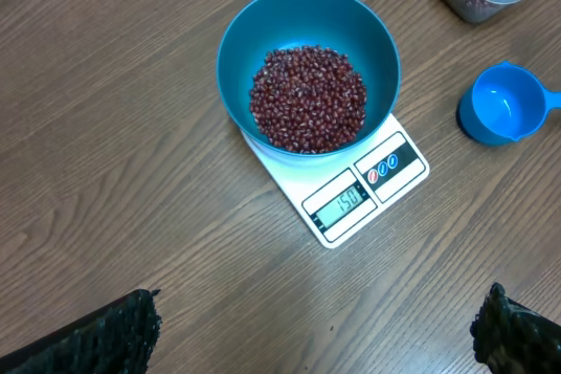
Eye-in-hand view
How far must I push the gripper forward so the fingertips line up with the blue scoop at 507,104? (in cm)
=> 34.9 cm
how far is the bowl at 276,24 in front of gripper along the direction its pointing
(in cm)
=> 31.5 cm
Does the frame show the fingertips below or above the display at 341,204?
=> below
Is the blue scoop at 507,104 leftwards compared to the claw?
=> no
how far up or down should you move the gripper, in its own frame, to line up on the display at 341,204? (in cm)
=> down: 10.8 cm
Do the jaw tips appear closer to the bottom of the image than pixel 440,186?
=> yes
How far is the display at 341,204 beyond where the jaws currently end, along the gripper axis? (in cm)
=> 25.8 cm
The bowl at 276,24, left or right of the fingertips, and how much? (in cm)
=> left: 4.8 cm
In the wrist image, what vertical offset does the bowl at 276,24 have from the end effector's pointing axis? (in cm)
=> up: 7.1 cm
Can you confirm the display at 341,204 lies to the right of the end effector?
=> yes
